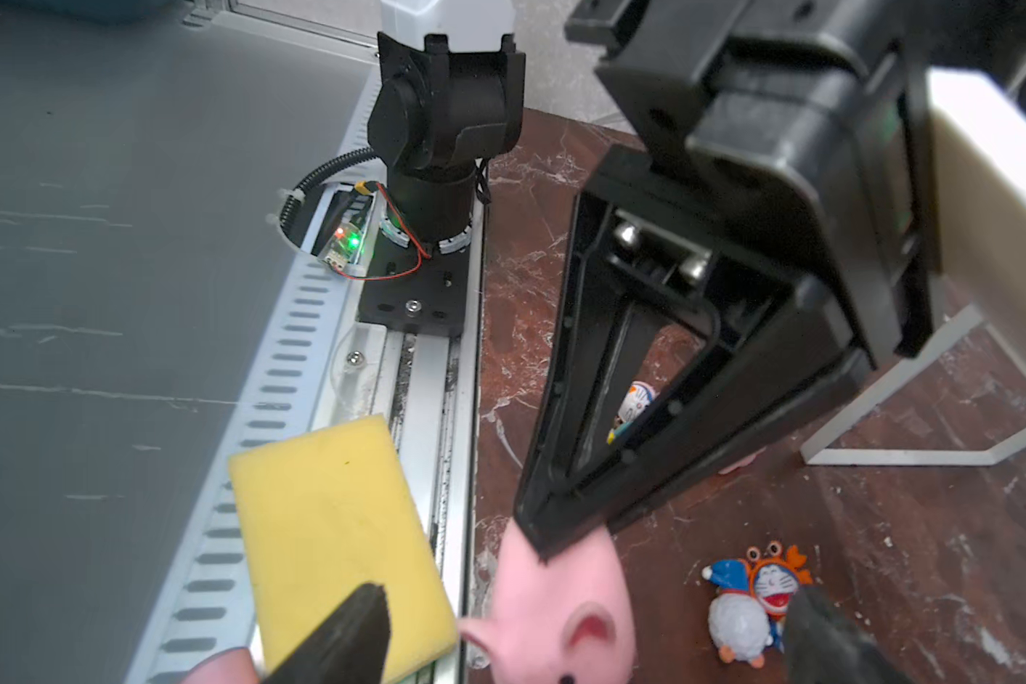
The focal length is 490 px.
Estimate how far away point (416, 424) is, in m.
0.30
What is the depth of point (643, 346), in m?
0.14
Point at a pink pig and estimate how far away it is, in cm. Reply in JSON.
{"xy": [555, 635], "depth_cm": 10.5}
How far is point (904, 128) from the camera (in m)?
0.07
